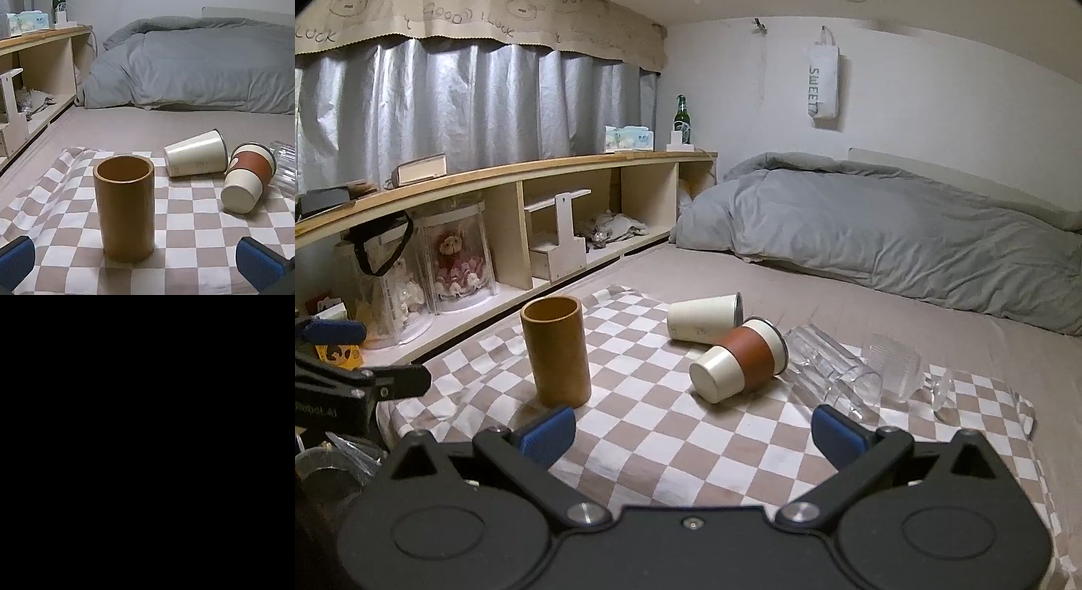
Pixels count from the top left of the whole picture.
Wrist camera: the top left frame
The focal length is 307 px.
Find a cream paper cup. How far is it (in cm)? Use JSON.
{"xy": [195, 154], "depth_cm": 53.3}
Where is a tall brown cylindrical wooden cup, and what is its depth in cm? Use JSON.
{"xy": [124, 207], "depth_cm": 34.0}
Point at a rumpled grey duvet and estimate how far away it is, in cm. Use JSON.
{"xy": [259, 66], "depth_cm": 113.1}
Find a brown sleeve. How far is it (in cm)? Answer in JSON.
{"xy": [252, 161], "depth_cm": 46.2}
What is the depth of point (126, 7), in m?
1.387
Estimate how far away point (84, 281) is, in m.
0.356
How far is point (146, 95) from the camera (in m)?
1.148
